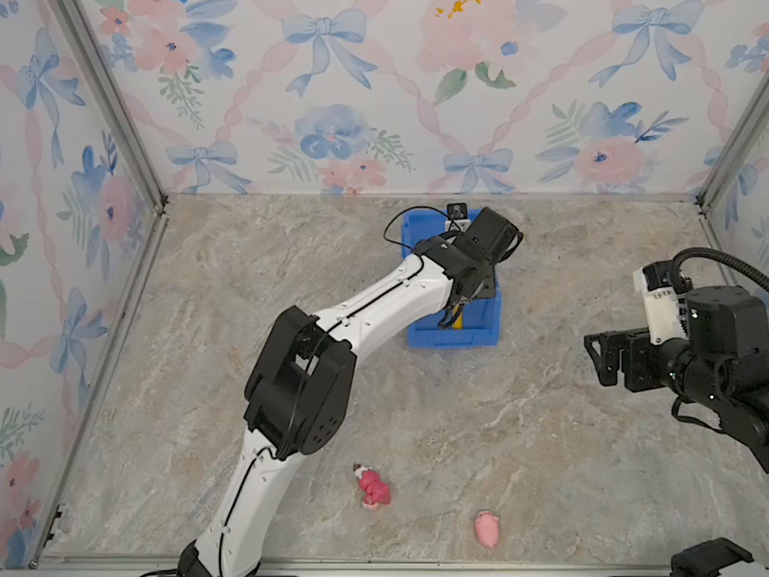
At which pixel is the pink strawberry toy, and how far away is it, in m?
(374, 492), 0.818 m
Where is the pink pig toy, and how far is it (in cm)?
(487, 524), 80.8 cm
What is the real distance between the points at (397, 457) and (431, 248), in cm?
36.8
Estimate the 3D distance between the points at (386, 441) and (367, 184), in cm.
55.9
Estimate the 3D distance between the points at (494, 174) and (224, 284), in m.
0.594
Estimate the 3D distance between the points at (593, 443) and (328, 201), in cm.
69.0
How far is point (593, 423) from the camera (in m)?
0.917
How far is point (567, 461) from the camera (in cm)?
88.4
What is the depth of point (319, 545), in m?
0.808
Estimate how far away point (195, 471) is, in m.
0.871
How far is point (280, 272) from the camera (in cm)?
110.5
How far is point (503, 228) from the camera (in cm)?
75.1
